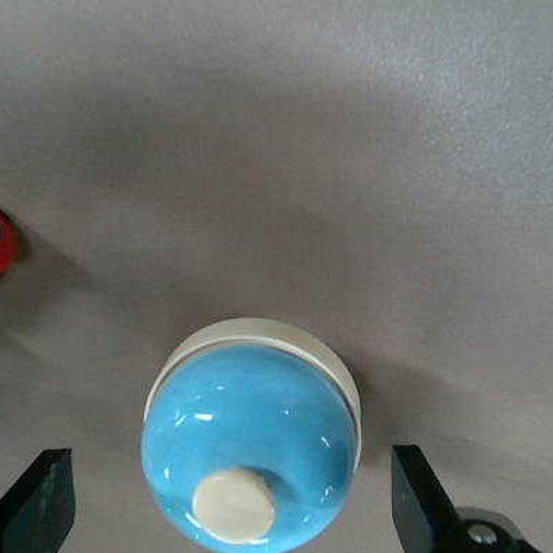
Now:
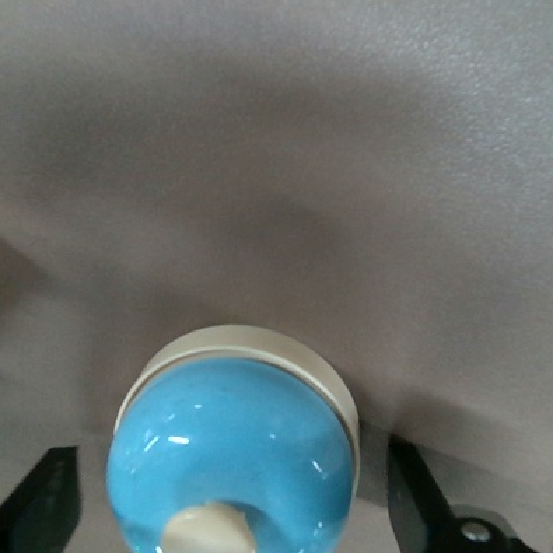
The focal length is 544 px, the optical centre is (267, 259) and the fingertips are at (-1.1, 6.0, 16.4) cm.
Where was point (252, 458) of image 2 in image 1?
[269, 431]
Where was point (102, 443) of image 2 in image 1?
[130, 424]
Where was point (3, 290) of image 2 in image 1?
[45, 286]
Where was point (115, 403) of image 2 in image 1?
[145, 387]
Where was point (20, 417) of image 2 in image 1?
[56, 400]
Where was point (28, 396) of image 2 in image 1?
[65, 381]
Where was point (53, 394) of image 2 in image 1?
[88, 379]
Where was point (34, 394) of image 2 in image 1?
[70, 379]
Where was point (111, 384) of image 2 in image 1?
[141, 369]
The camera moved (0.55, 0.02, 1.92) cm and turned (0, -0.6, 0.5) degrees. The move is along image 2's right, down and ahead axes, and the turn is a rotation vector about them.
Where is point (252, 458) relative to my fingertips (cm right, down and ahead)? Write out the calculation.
Same point in image 1: (269, 431)
Lens distortion: small
Corrected for the turn = (269, 431) rotated by (0, 0.6, -0.5) degrees = (276, 431)
Parallax in y = 431 − 458 = -27 px
Pixels from centre = 431 − 259 = 172 px
Depth = (focal length × move down − pixels from centre × move ahead) / parallax = (544 × 0.02 − 172 × 1.92) / (-27) = (10.88 − 330.24) / (-27) = -319.36 / (-27) = 11.8 cm
Right of the camera = (x − centre x) × depth / focal length = (252 − 267) × 11.8 / 544 = -0.3 cm
Down from the camera = (y − centre y) × depth / focal length = (458 − 259) × 11.8 / 544 = 4.3 cm
From the fingertips = (right, down, depth) − fingertips = (-0.3, 4.3, 11.8) − (-1.1, 6.0, 16.4) = (0.8, -1.7, -4.6) cm
Between the fingers? no
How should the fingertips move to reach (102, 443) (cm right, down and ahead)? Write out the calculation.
Same point in image 1: (130, 424)
Lens distortion: small
Corrected for the turn = (130, 424) rotated by (0, 0.6, -0.5) degrees = (137, 425)
Parallax in x = 137 − 102 = 35 px
Pixels from centre = 137 − 267 = -130 px
Depth = (focal length × move right − pixels from centre × move ahead) / parallax = (544 × 0.55 − (-130) × 1.92) / 35 = (299.2 − (-249.6)) / 35 = 548.8 / 35 = 15.7 cm
Right of the camera = (x − centre x) × depth / focal length = (102 − 267) × 15.7 / 544 = -4.8 cm
Down from the camera = (y − centre y) × depth / focal length = (443 − 259) × 15.7 / 544 = 5.3 cm
From the fingertips = (right, down, depth) − fingertips = (-4.8, 5.3, 15.7) − (-1.1, 6.0, 16.4) = (-3.7, -0.7, -0.7) cm
Between the fingers? maybe
